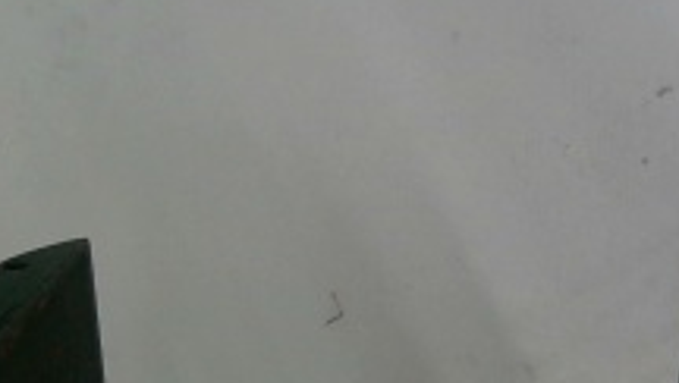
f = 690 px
[request] Give me the range from the camera to the spot at pixel column 523, row 306. I need it in mm. Digits only.
[reply] 183
[request] Looking at this photo, what's the depth of the spot at pixel column 121, row 149, in mm? Digits only.
[reply] 198
[request] Report the point-to-point distance between the spot at pixel column 180, row 61 and the spot at pixel column 111, row 277. I need it in mm. Digits only.
[reply] 66
[request] Is the spot at pixel column 36, row 149 out past 350 millimeters from the camera?
[reply] no
[request] What's the camera depth reading for the spot at pixel column 180, row 61, in mm? Digits only.
[reply] 200
[request] how far away is the spot at pixel column 290, row 196 from the camera in this shot
I need it in mm. Digits only.
[reply] 192
[request] In this picture, how far from the camera is the spot at pixel column 111, row 277, in mm? Digits only.
[reply] 194
[request] From where this photo was taken, how far away is the spot at pixel column 520, row 372, in mm? Digits only.
[reply] 181
